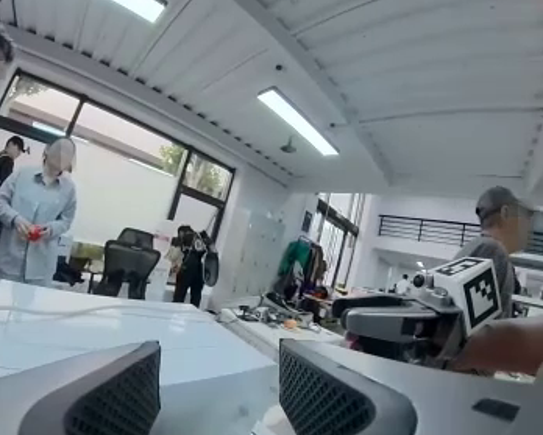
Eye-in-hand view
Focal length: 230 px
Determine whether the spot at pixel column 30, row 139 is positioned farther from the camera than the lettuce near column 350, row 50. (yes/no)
Not found
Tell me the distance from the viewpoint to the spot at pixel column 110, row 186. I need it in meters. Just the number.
2.74
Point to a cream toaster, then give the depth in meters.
No cream toaster in this image
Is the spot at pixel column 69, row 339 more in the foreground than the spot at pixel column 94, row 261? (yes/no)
Yes
